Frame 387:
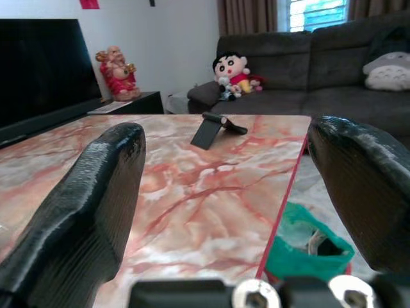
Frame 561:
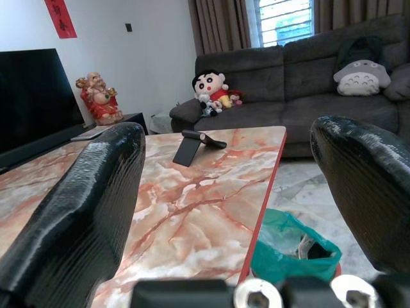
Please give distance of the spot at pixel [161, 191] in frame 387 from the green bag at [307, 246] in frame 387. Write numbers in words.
six hundred eighteen millimetres

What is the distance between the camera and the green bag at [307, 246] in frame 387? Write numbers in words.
eight hundred thirty-eight millimetres

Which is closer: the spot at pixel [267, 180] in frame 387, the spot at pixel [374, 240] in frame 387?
the spot at pixel [374, 240] in frame 387

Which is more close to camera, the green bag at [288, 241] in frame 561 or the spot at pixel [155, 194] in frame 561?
the spot at pixel [155, 194] in frame 561

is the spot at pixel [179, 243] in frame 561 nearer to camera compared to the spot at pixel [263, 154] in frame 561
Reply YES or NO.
YES

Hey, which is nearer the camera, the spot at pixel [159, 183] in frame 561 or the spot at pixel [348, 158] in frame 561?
the spot at pixel [348, 158] in frame 561

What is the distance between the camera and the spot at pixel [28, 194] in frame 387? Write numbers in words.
five hundred nine millimetres

